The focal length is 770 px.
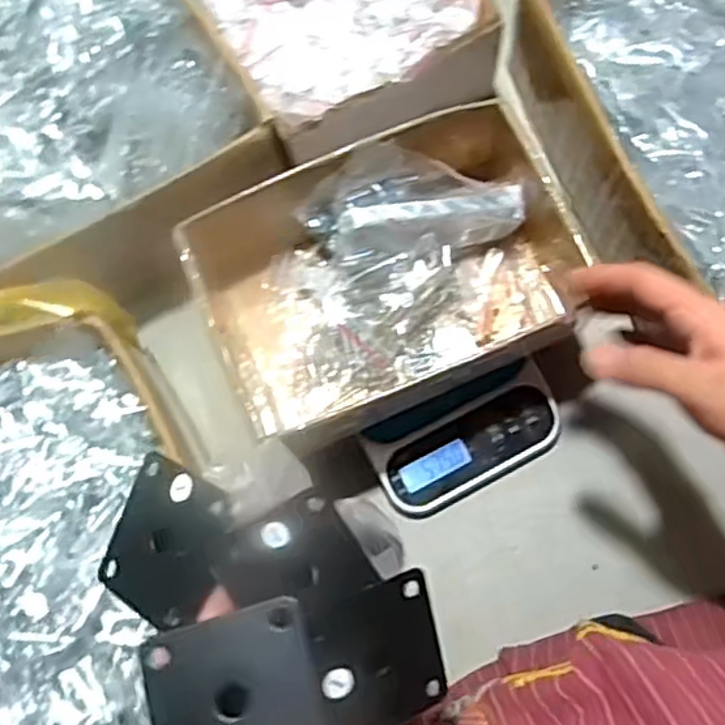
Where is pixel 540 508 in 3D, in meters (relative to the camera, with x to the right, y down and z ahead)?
(0.138, 0.111, 0.578)

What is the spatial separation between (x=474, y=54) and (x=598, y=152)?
4.82 inches

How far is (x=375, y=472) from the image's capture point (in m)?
0.581

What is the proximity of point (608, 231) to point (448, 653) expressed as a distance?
33.7cm

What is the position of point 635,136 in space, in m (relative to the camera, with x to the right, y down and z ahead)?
(0.198, -0.162, 0.535)

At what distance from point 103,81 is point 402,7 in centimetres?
22.7

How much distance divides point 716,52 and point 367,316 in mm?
323

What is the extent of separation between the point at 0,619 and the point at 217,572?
0.207m

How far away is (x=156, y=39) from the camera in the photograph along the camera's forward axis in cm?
59.3

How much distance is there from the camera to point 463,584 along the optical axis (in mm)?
568

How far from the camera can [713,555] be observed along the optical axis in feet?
1.816

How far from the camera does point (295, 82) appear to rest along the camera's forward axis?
0.580 metres

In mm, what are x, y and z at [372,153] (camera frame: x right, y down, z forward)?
(11, -145, 537)

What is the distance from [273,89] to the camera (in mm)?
579

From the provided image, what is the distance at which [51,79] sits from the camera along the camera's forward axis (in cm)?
59.6

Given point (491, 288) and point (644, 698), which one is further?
point (491, 288)

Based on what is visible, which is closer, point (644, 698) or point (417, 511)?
point (644, 698)

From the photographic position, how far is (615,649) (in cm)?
31.3

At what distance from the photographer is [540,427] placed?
0.583 metres
